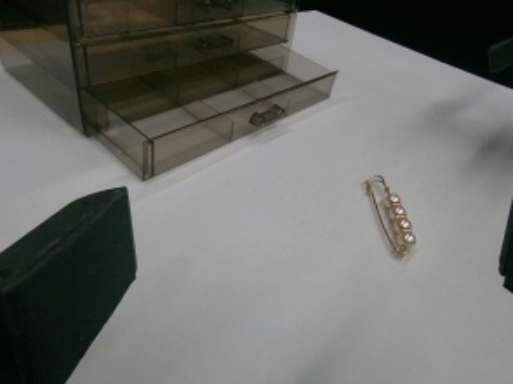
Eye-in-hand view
Looking through the camera, the drawer located at (164, 117) is about 31.0 cm away.
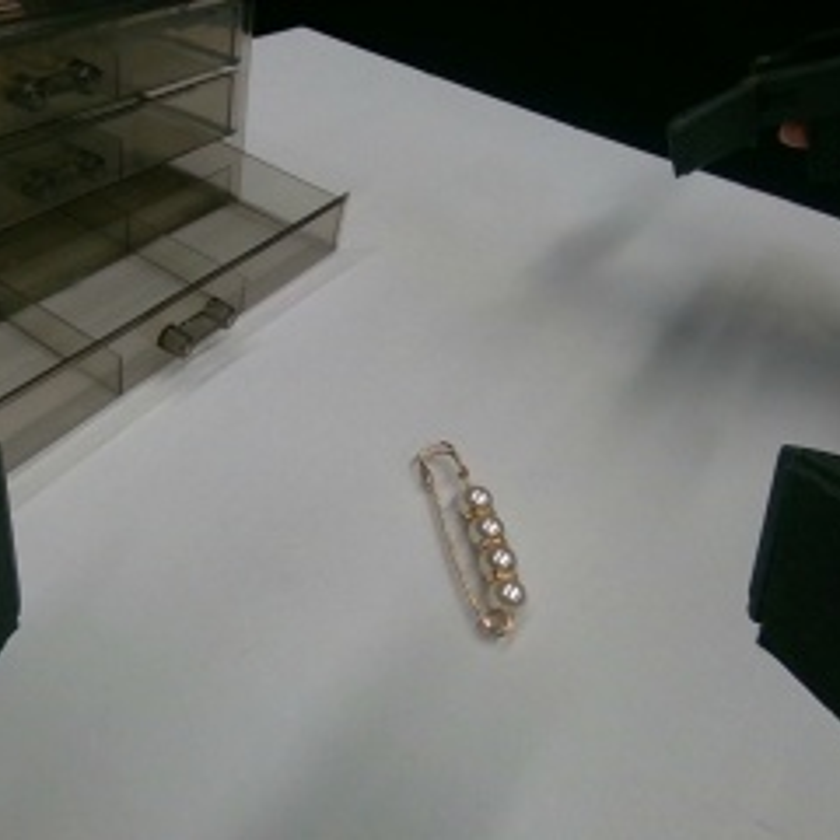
Looking through the camera, the pearl hair pin located at (498, 579) is about 23.1 cm away.
